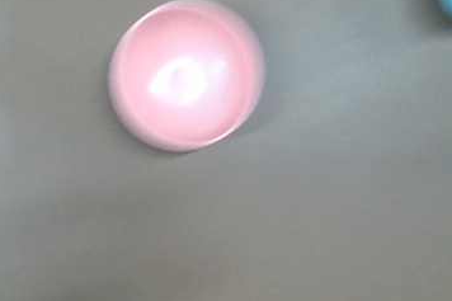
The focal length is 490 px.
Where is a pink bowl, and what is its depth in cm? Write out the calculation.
Location: (188, 62)
Edge pixels: (142, 17), (229, 132)
Apparent span = √((229 - 142)² + (132 - 17)²) = 144 px
Actual span ≈ 13.6 cm
Distance = focal length × actual span / apparent span = 490 × 13.6 / 144 = 46.3 cm
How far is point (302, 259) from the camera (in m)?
0.528
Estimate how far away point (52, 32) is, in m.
0.505
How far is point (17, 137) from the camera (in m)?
0.513
